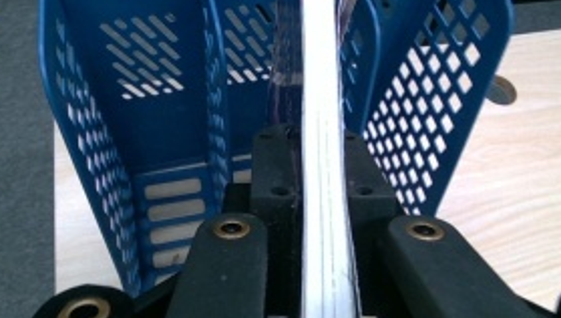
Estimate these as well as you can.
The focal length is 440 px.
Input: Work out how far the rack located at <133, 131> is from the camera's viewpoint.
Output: 39.3 cm
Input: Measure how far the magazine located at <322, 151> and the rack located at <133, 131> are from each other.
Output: 34.6 cm
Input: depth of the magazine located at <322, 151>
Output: 7.8 cm
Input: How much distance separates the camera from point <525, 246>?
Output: 48.1 cm
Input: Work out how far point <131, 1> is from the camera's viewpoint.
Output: 26.6 cm
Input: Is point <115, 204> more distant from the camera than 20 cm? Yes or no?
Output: yes
